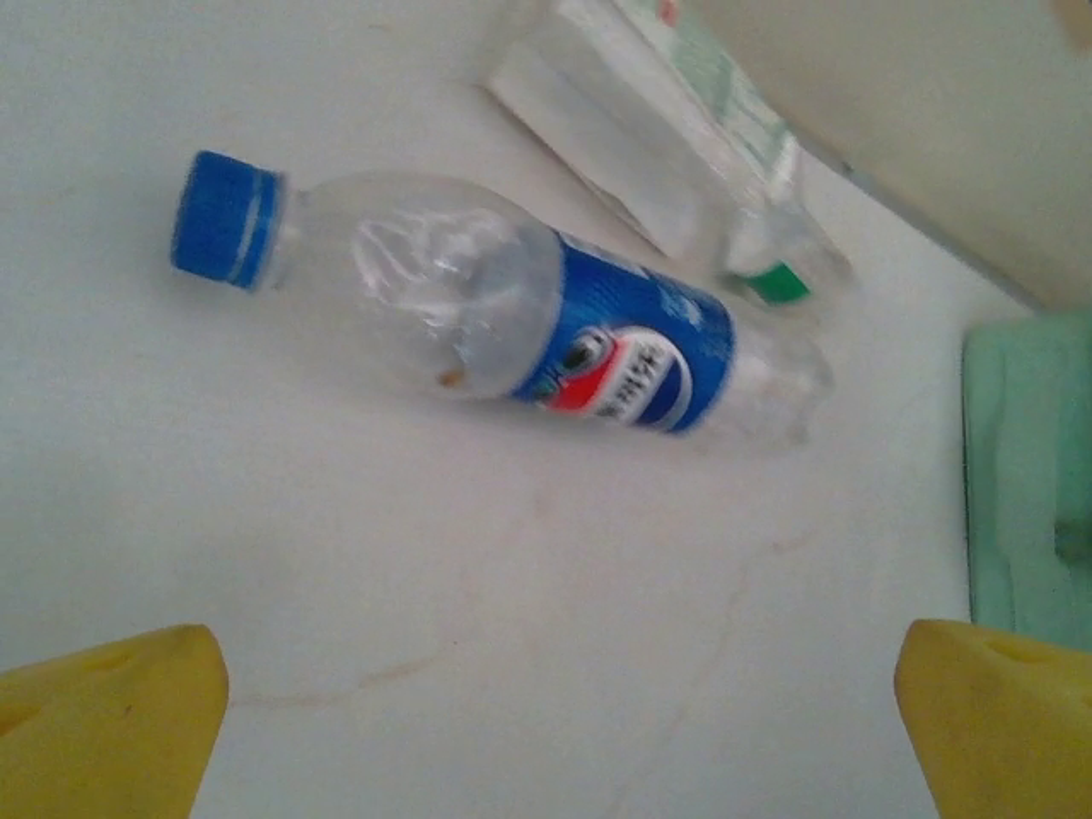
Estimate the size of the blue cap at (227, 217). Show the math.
True size: about 2.9 cm
Edge pixels: (209, 276), (245, 163)
Apparent size = sqrt((245 - 209)^2 + (276 - 163)^2) = 119 px
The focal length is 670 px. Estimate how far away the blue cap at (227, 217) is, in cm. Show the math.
Depth = focal length * true size / apparent size = 670 * 2.9 / 119 = 16.3 cm
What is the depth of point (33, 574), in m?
0.16
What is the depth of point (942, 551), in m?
0.44
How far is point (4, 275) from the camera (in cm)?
16.3
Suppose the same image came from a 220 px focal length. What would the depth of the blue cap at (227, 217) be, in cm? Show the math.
Depth = focal length * true size / apparent size = 220 * 2.9 / 119 = 5.4 cm
